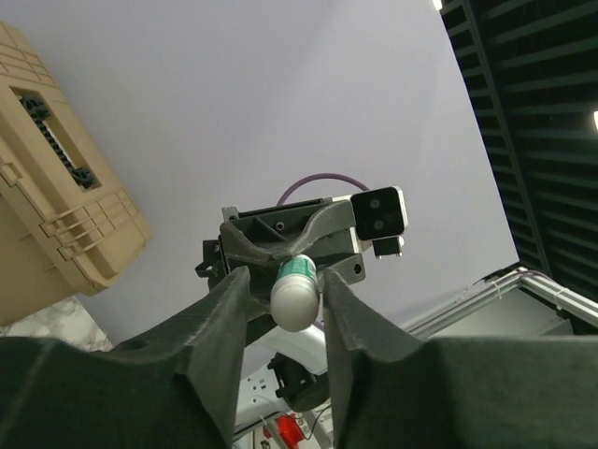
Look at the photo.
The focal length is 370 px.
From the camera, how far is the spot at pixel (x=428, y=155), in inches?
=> 31.7 inches.
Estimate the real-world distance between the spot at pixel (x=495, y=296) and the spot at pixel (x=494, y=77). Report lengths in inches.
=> 80.4 inches.
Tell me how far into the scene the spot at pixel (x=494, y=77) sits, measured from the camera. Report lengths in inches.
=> 94.0 inches.
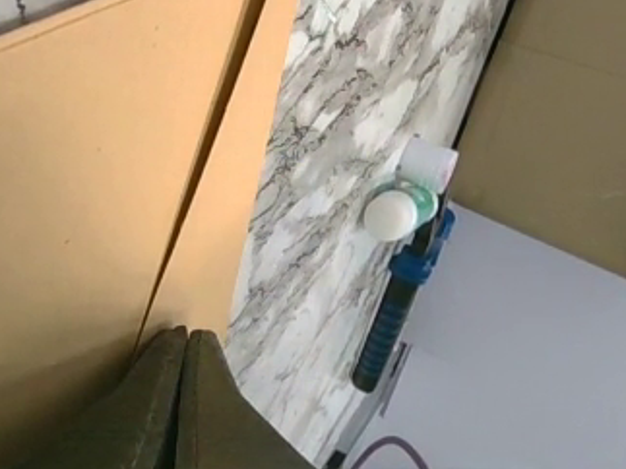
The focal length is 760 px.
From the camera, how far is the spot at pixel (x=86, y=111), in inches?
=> 3.5 inches.
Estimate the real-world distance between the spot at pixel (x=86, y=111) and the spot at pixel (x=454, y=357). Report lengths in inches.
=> 29.5 inches.
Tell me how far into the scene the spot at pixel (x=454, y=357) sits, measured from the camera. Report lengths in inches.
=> 31.7 inches.
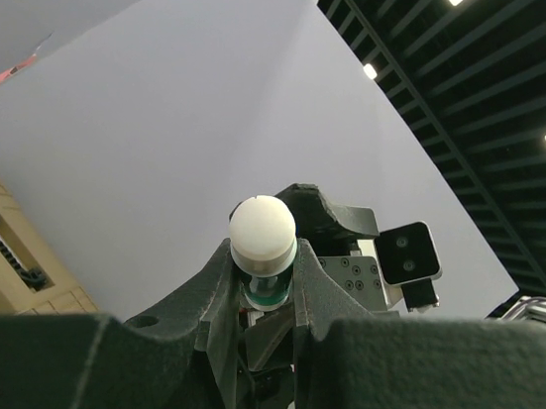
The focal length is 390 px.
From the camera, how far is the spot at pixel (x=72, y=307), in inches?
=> 24.9 inches.
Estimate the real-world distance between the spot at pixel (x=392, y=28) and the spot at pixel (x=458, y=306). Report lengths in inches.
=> 84.8 inches.
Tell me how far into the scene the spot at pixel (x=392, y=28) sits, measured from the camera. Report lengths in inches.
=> 96.9 inches.
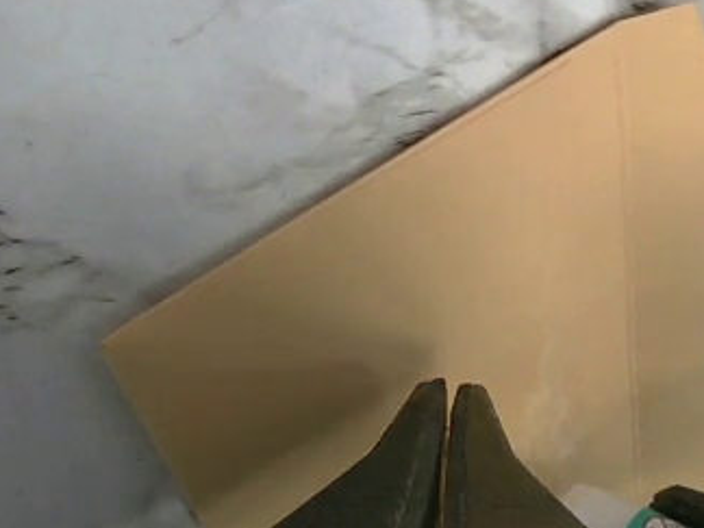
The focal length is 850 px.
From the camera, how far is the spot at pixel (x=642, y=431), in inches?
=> 9.2 inches.
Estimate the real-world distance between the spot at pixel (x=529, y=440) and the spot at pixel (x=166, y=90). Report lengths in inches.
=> 4.8 inches.
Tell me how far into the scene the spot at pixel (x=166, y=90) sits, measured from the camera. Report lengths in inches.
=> 4.5 inches.
